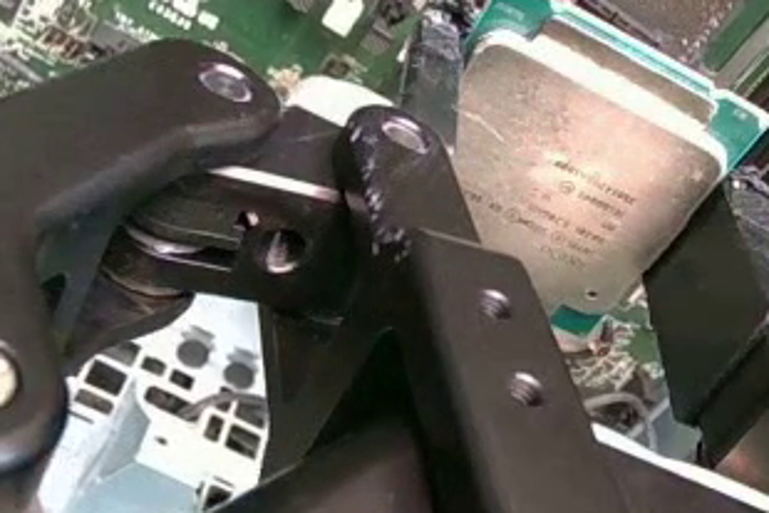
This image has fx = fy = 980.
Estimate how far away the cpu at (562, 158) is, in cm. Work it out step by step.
True size ≈ 4.0 cm
Endpoints: (458, 96), (680, 229)
Apparent size = sqrt((680 - 458)^2 + (229 - 96)^2) = 259 px
Depth = focal length * true size / apparent size = 980 * 4.0 / 259 = 15.1 cm
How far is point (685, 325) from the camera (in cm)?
14.1
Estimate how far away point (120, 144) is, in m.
0.090
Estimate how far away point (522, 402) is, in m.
0.079
